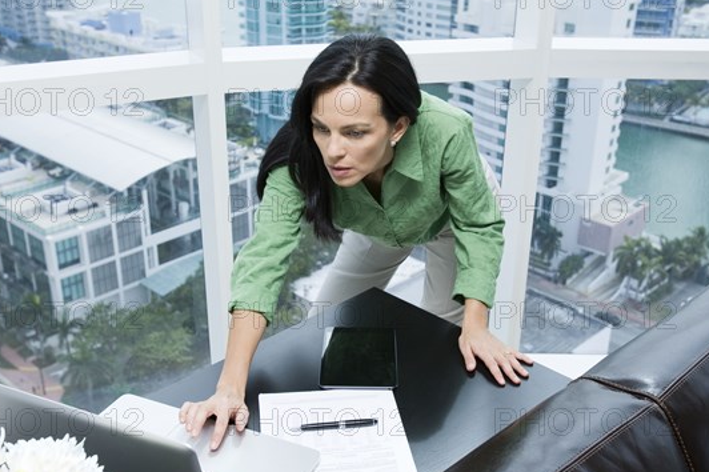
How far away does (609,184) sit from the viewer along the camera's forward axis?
2.87 metres

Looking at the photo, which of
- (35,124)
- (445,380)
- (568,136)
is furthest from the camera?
(568,136)

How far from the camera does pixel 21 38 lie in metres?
2.25

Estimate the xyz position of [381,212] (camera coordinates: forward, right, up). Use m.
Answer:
(1.92, 0.07, 0.06)

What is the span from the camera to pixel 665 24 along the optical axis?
8.69 feet

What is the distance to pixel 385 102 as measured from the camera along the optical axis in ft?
5.55

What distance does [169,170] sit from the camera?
2.50 m

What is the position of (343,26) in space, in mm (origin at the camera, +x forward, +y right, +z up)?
(2549, -36, 665)

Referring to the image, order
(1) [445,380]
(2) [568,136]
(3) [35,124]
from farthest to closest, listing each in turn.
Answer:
(2) [568,136]
(3) [35,124]
(1) [445,380]

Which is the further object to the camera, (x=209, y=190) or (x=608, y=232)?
(x=608, y=232)

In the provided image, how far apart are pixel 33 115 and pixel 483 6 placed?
1.42 metres

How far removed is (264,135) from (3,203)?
2.65 ft

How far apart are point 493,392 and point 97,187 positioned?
4.86 ft

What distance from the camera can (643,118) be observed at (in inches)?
109

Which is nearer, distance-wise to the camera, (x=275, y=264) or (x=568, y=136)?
(x=275, y=264)

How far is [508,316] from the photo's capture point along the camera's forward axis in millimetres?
2828

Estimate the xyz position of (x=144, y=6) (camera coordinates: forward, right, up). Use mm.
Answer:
(2323, -606, 663)

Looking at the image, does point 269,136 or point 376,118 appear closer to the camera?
point 376,118

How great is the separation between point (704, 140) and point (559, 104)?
1.75 ft

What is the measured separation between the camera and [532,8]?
97.6 inches

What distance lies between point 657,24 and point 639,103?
0.27 m

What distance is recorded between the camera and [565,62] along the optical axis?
254 centimetres

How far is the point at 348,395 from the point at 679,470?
2.04 feet
